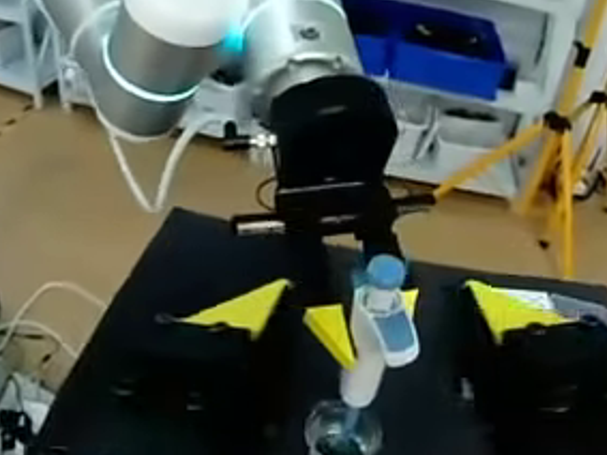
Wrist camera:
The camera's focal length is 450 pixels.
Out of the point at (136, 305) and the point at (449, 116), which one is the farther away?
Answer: the point at (449, 116)
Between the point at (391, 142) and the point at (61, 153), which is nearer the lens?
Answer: the point at (391, 142)
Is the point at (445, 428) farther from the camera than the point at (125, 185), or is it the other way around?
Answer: the point at (125, 185)
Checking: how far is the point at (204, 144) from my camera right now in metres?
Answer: approximately 2.11 metres
